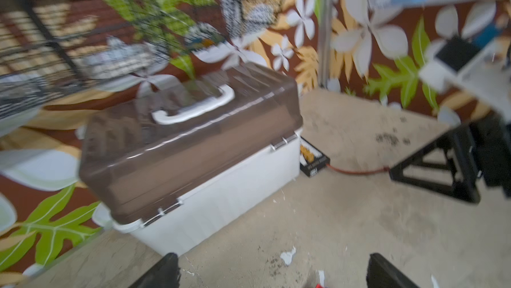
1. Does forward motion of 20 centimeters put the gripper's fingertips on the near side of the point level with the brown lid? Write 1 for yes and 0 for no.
0
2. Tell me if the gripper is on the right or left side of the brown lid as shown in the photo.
right
